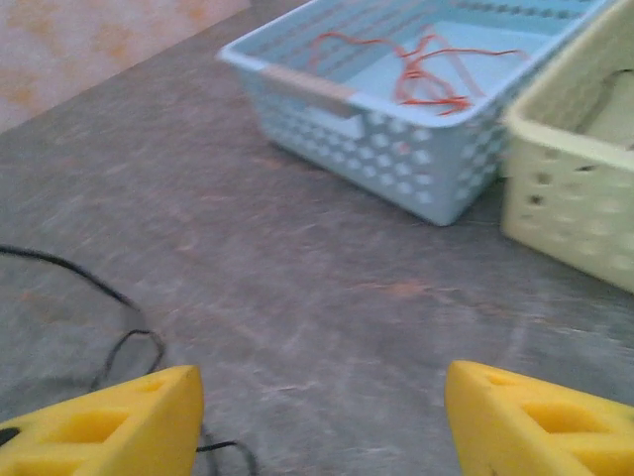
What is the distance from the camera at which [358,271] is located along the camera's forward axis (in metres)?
0.23

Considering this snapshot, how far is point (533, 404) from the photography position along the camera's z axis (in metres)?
0.07

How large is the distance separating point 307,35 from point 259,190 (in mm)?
148

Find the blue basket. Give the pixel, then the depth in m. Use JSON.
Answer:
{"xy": [327, 94], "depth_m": 0.215}

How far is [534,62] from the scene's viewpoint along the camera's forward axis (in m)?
0.20

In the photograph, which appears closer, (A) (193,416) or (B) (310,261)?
(A) (193,416)

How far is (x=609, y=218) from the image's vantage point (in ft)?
0.55

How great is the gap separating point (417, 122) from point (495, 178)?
108mm

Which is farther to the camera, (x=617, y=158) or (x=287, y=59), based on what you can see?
(x=287, y=59)

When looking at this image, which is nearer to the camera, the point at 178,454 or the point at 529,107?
the point at 178,454

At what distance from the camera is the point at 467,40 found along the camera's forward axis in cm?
40.0

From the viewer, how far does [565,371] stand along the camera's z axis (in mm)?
174

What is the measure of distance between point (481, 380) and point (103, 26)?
66.0cm

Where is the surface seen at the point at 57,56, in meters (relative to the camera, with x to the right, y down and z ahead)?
(-0.358, -0.243, 0.522)

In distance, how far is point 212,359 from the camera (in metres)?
0.21

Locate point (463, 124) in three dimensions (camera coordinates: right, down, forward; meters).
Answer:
(0.065, -0.051, 0.177)

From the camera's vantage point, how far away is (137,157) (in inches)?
14.98

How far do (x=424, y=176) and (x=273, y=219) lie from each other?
0.373 ft
